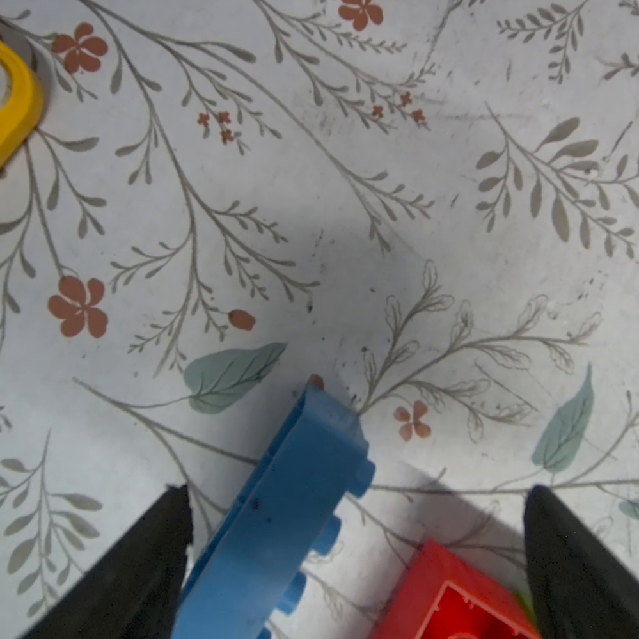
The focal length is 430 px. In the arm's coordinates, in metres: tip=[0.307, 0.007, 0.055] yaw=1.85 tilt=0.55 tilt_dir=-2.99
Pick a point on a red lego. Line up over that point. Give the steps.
Red lego: pixel (450, 611)
Spot straight below the gripper: (349, 486)
Offset right in the image ≈ 0.029 m
Offset up in the image ≈ -0.037 m
Image right, in the arm's axes = (cos(yaw), sin(yaw)) = (cos(1.85), sin(1.85)) = (-0.276, 0.961)
Image up, in the arm's axes = (-sin(yaw), cos(yaw)) = (-0.961, -0.276)
Move = offset right * image right + offset up * image up = 0.029 * (-0.276, 0.961) + (-0.037) * (-0.961, -0.276) = (0.028, 0.038) m
New position = tip + move = (0.307, 0.007) + (0.028, 0.038) = (0.335, 0.045) m
Length of the move = sqrt(0.028^2 + 0.038^2) = 0.047 m
Lined up before moving (within 0.02 m)? 0.047 >= 0.02, so no
